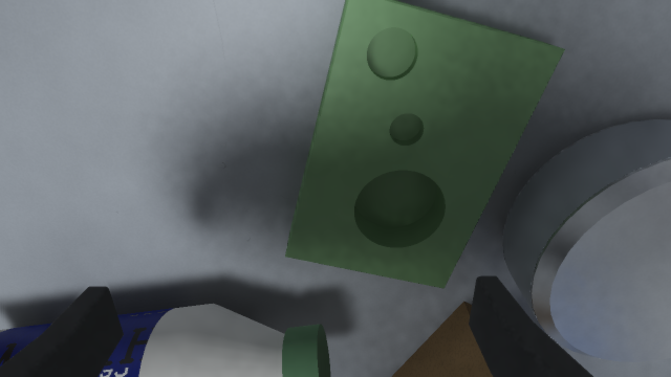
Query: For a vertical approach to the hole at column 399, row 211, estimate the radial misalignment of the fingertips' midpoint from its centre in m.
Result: 0.035m
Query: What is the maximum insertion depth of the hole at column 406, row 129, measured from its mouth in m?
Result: 0.005m
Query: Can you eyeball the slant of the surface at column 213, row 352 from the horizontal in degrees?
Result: 74°
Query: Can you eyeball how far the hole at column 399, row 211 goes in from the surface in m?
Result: 0.013m
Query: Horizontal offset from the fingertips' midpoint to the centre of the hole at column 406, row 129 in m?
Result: 0.053m
